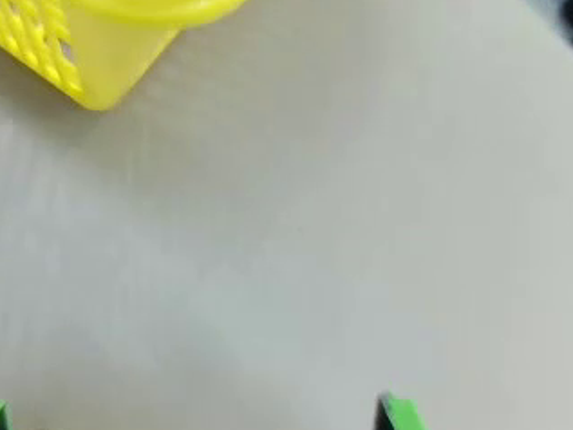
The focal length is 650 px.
depth order point (230, 259) vs point (441, 73) - farther ... Point (441, 73)
point (554, 300) depth estimate ... 36.8 centimeters
distance point (290, 89) to point (554, 300) ... 19.8 centimeters
point (290, 89) distance from viewpoint ... 33.4 centimeters
